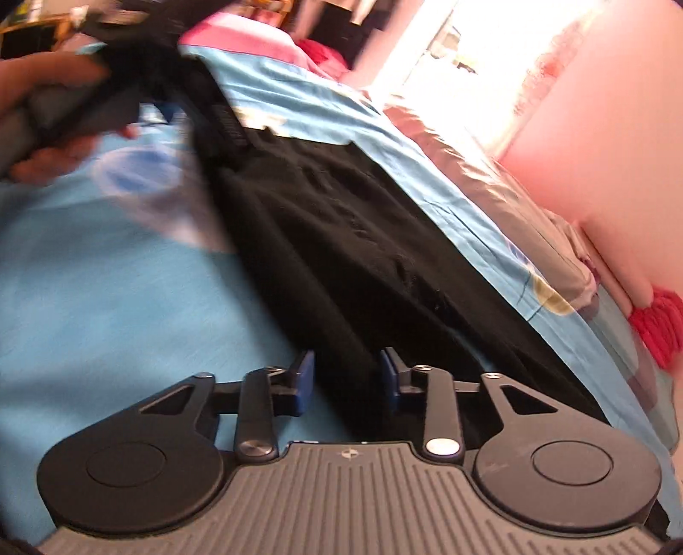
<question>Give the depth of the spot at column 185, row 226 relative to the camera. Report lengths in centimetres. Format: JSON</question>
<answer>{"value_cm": 18.3}</answer>
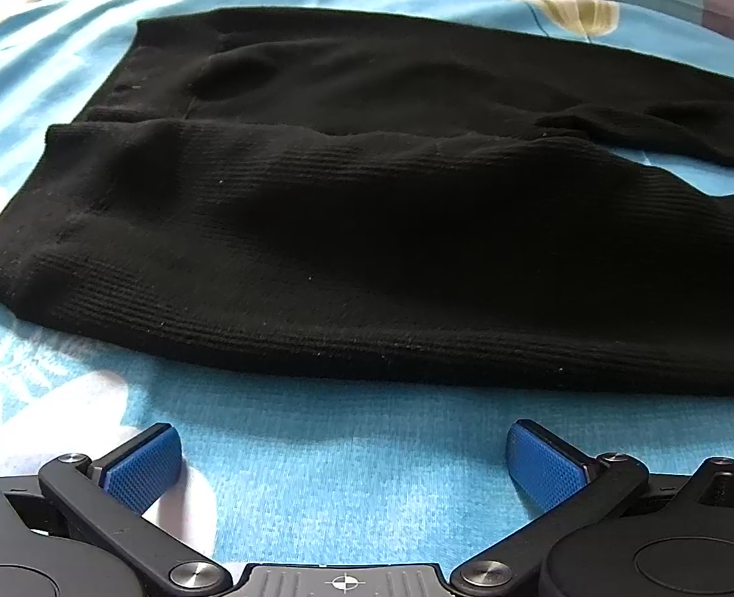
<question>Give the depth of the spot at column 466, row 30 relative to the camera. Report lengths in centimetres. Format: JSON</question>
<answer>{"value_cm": 31.8}</answer>
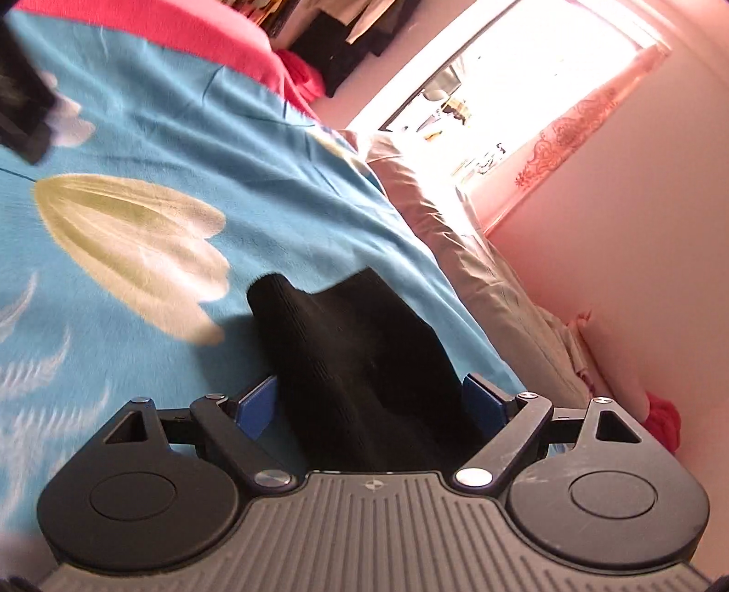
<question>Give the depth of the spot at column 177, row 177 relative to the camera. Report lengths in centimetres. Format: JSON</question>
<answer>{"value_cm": 20.9}</answer>
